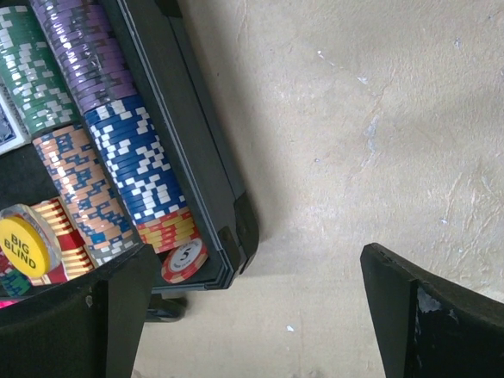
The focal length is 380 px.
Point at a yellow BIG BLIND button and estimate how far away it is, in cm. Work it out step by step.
Location: (22, 244)
Edge pixels: (5, 218), (43, 274)
Apparent size = √((43 − 5)² + (274 − 218)²) = 68 px
Physical size ≈ 4.8 cm
Depth = focal length × physical size ÷ apparent size = 380 × 4.8 ÷ 68 = 26.8 cm
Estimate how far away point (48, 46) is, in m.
0.216
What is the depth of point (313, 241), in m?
0.252
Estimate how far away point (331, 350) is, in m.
0.283
